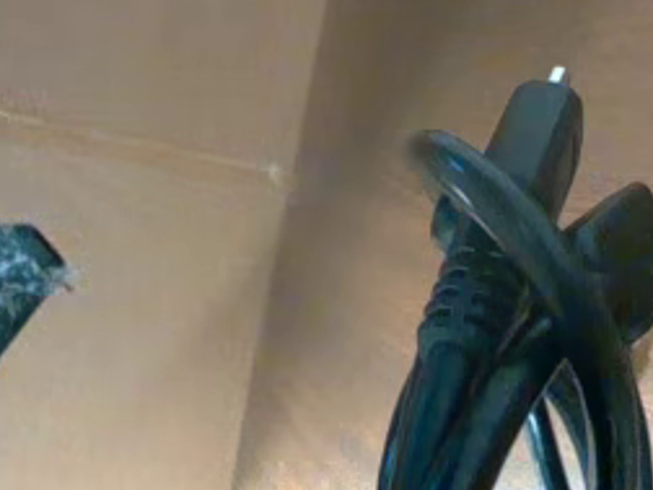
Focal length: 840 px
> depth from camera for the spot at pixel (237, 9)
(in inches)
35
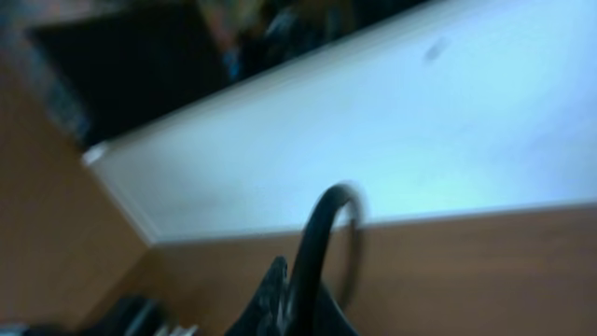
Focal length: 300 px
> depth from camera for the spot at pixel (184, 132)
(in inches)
30
